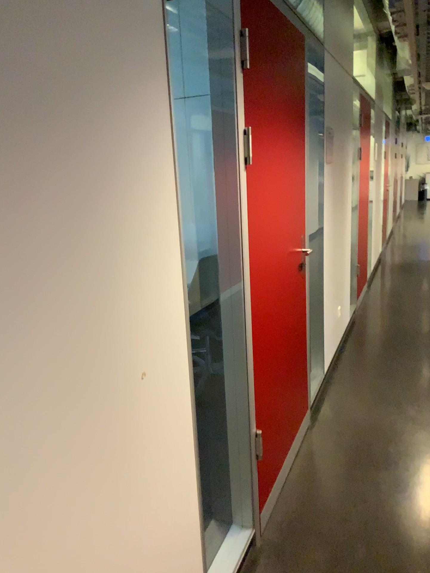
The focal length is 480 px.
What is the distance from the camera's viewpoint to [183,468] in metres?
1.32

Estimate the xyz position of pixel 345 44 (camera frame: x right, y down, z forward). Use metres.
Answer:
(0.99, -1.85, 3.61)

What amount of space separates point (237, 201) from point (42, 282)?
0.99 m

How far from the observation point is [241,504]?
1.95 metres

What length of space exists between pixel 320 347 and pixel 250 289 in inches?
65.2

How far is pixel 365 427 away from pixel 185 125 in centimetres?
199

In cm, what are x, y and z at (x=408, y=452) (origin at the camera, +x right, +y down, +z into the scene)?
(99, 86, 247)

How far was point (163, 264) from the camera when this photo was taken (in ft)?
3.74

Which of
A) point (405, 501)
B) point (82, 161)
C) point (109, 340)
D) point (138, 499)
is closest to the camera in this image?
point (82, 161)

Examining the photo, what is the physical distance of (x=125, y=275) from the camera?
997 millimetres

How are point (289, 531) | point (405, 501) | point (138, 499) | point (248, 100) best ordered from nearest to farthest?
1. point (138, 499)
2. point (248, 100)
3. point (289, 531)
4. point (405, 501)

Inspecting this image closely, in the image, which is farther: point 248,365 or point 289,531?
point 289,531

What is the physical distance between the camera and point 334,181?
3332 mm

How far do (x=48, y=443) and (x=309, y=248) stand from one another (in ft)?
8.16

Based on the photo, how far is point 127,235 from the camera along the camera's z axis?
0.99 metres

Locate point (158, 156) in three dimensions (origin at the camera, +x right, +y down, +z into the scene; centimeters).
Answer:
(-13, -30, 110)

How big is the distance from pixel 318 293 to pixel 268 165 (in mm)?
1439

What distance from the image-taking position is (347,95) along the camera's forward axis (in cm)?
355

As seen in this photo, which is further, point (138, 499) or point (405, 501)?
point (405, 501)

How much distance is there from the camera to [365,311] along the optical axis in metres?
4.82

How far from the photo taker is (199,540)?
148 cm

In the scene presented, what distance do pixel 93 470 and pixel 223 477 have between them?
1.34 metres

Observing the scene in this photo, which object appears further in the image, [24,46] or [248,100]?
[248,100]
